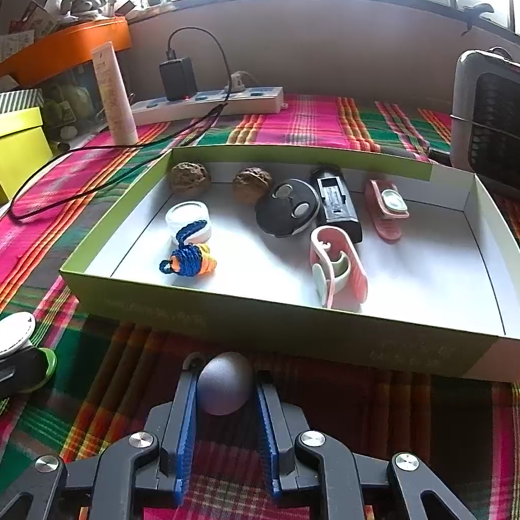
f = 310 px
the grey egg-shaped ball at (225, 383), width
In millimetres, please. 21 mm
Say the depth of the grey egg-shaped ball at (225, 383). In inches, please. 4.3 in
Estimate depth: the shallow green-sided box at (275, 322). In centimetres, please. 11.8 cm
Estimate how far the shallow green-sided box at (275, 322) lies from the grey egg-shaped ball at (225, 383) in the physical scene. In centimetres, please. 3.0 cm
